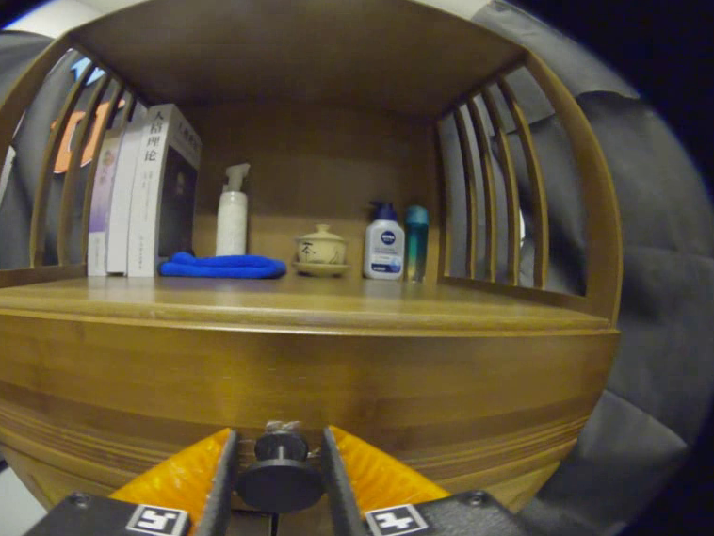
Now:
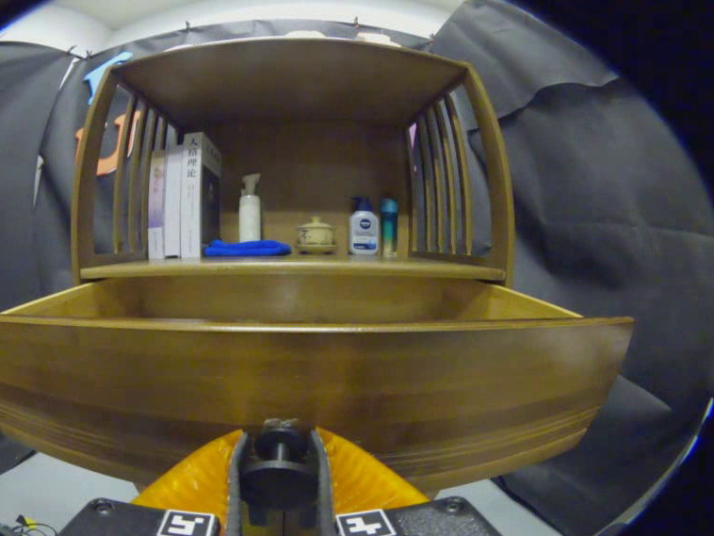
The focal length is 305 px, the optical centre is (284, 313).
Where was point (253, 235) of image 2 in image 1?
[235, 246]
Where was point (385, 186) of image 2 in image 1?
[412, 190]
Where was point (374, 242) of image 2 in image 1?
[398, 263]
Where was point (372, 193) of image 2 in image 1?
[395, 199]
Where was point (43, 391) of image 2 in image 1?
moved
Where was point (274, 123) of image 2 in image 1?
[273, 105]
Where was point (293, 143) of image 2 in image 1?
[296, 130]
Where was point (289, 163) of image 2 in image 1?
[290, 154]
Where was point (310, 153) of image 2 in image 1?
[317, 142]
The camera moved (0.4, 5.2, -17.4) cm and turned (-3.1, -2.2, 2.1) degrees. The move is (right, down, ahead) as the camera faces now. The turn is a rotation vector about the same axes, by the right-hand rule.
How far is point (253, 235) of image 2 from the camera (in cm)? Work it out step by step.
Same point in image 1: (235, 246)
Lens distortion: too large to triangulate
Depth by eye ≈ 60.7 cm
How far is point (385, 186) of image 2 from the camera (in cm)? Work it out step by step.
Same point in image 1: (412, 190)
Lens distortion: too large to triangulate
Depth by eye ≈ 61.7 cm
